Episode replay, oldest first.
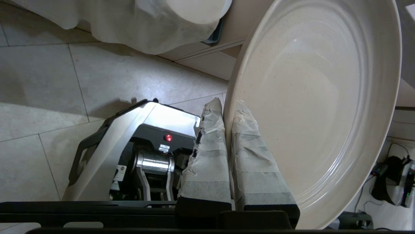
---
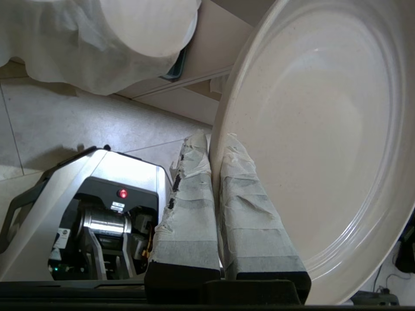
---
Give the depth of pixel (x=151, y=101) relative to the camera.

104.5 cm

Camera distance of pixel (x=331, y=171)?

18.8 cm

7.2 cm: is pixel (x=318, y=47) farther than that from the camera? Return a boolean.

true

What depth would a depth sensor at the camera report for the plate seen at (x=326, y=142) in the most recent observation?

18.3 cm

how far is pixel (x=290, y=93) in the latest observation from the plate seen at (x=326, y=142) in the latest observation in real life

4.3 cm

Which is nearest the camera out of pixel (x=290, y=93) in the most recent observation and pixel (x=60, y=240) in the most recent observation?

pixel (x=290, y=93) in the most recent observation

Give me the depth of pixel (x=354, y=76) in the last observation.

18.0 cm

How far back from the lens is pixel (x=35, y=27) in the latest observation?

54.8 cm

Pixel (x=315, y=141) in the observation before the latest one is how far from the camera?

18.7 cm

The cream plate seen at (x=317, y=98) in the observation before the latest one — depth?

17.9 cm

